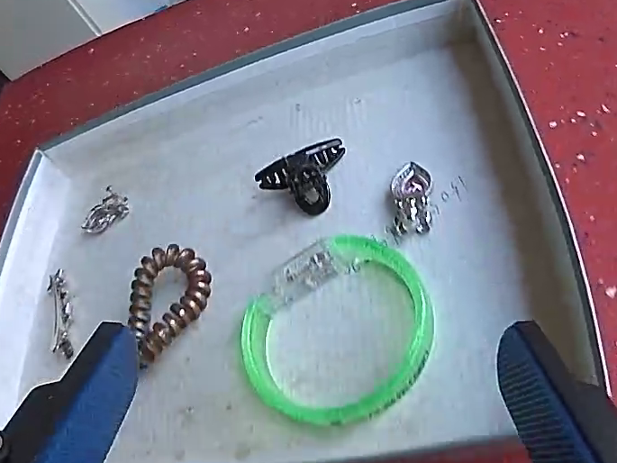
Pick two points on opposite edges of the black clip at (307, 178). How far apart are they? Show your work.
True size ~ 3.0 cm
Endpoints: (295, 152), (324, 211)
Size in pixels = sqrt((324 - 295)**2 + (211 - 152)**2) = 66 px
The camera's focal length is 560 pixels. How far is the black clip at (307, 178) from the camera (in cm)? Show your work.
Depth = focal length * true size / size in pixels = 560 * 3.0 / 66 = 25.5 cm
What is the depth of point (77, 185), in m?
0.35
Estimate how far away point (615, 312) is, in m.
0.17
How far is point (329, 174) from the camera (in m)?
0.26
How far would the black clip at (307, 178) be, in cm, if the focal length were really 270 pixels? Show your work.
Depth = focal length * true size / size in pixels = 270 * 3.0 / 66 = 12.3 cm
